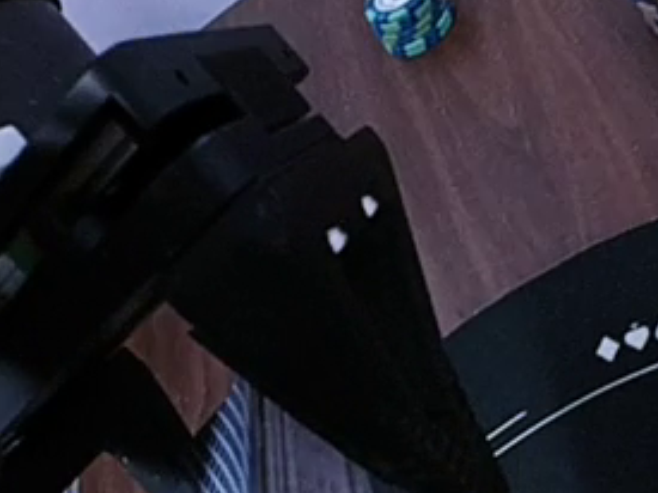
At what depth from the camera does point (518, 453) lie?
25.4 cm

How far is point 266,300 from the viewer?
0.109 m

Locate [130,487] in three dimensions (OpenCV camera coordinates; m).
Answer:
(-0.095, 0.112, 0.366)

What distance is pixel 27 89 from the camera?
0.407 ft

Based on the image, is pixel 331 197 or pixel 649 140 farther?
pixel 649 140

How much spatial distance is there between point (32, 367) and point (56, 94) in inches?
1.72

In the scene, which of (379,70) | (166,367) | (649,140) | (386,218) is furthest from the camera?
(379,70)

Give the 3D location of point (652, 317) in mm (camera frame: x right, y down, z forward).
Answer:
(104, 22, 248)

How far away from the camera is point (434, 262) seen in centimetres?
32.1

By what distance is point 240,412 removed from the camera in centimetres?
12.4

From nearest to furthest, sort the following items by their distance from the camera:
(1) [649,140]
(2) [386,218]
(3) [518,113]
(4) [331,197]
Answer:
(4) [331,197], (2) [386,218], (1) [649,140], (3) [518,113]

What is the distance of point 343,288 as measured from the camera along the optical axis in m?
0.114

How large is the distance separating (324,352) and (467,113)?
256mm

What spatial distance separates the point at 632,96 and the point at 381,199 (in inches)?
7.55

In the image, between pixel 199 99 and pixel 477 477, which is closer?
pixel 199 99

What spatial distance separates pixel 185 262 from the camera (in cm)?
10.7

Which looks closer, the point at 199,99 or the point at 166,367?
the point at 199,99

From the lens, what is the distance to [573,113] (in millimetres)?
313

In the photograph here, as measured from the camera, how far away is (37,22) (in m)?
0.133

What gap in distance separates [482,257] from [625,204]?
0.059 meters

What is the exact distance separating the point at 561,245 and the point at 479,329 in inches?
1.68

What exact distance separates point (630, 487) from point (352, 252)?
133 mm

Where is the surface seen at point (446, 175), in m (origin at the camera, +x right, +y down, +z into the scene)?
(0.049, -0.030, 0.340)
